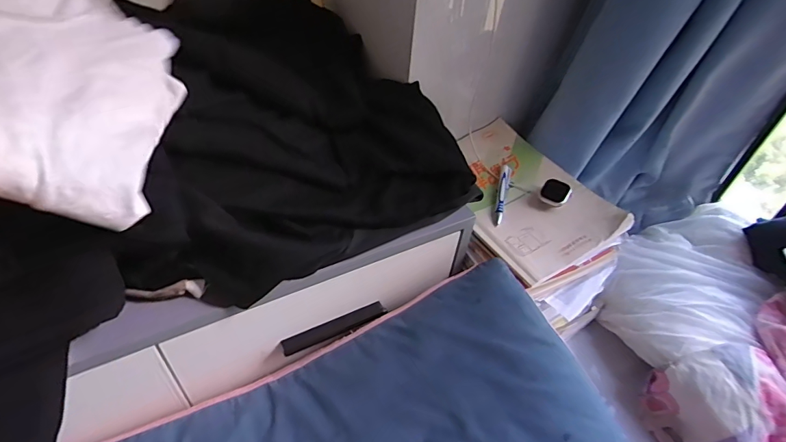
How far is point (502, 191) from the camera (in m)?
0.680
